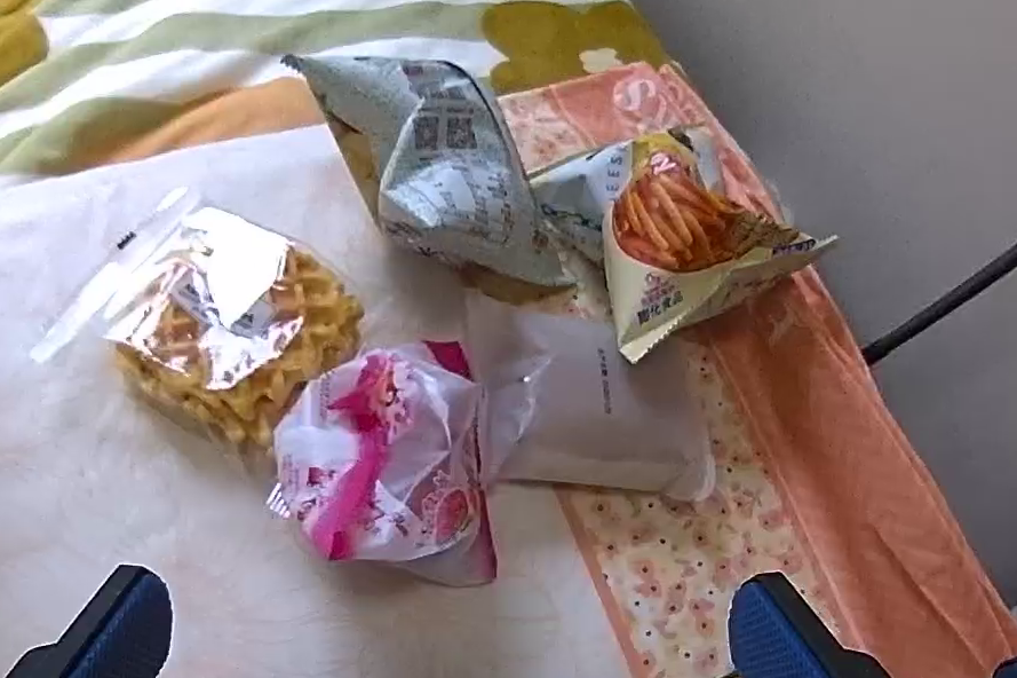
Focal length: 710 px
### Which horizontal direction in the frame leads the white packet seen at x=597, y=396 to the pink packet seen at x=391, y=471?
Left.

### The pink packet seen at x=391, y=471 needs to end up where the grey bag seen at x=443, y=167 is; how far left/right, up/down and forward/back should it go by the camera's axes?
1.4 centimetres to the right, 10.5 centimetres up and 5.2 centimetres forward.

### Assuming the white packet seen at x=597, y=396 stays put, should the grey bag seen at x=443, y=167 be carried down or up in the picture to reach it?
Down.

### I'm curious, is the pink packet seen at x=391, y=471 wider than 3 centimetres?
Yes.

